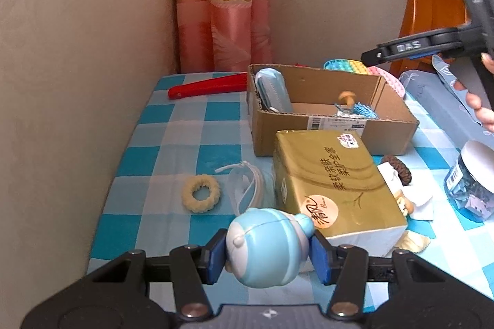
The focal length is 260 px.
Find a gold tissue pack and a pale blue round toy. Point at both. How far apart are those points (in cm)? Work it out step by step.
Gold tissue pack: pixel (336, 184), depth: about 21.6 cm
Pale blue round toy: pixel (264, 247), depth: about 11.7 cm
Offset in the image plane: about 6.6 cm
Depth offset = 21.6 - 11.7 = 9.9 cm
Distance = sqrt(offset in the image plane^2 + depth offset^2) = sqrt(6.6^2 + 9.9^2) = 11.9 cm
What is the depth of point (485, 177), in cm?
23.4
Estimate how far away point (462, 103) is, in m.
0.81
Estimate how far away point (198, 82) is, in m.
0.43
